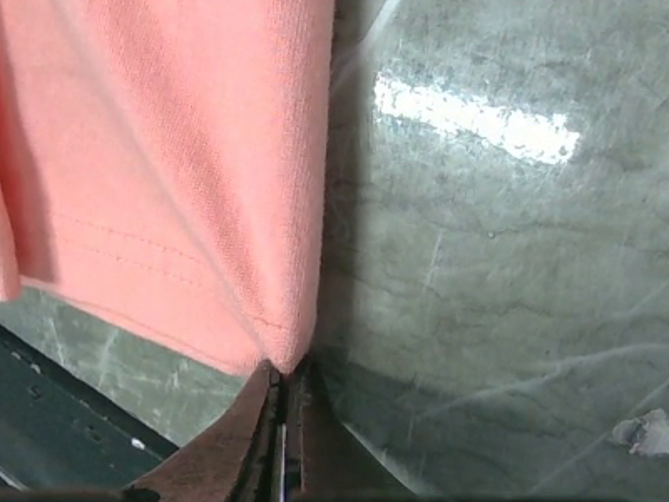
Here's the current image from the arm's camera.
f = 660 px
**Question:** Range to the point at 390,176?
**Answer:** 12 cm

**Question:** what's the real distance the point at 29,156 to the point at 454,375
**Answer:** 13 cm

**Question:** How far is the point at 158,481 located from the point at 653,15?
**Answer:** 9 cm

